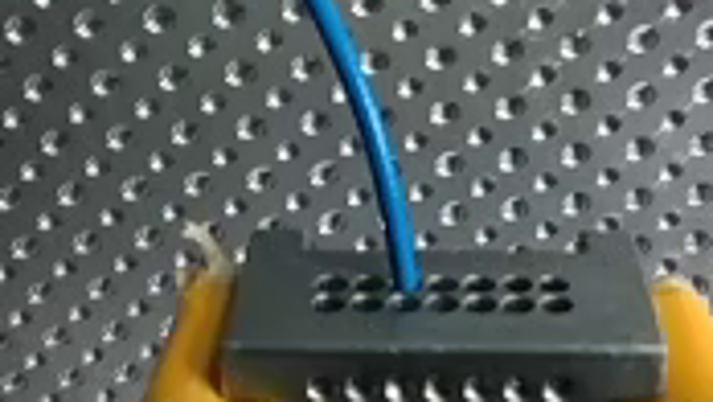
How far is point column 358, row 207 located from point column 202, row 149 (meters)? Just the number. 0.053
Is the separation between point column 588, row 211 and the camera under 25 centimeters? no
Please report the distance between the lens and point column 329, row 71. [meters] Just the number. 0.366
